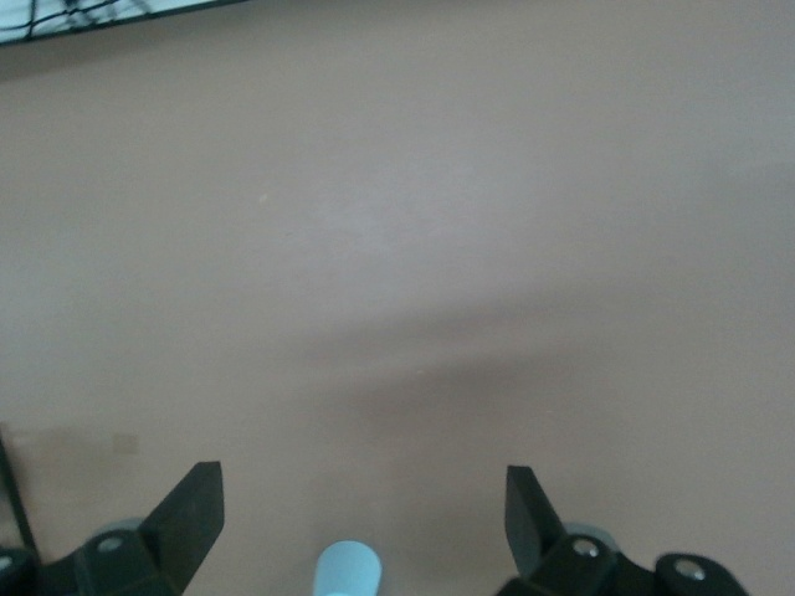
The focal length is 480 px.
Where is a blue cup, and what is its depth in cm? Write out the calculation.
Location: (345, 571)
Edge pixels: (316, 568), (381, 568)
Size in pixels = 381 - 316 = 65 px
True size: about 7.5 cm
Depth = focal length * true size / size in pixels = 480 * 7.5 / 65 = 55.4 cm
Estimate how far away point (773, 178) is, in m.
0.52
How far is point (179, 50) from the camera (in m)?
0.52
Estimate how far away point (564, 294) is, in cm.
53.4
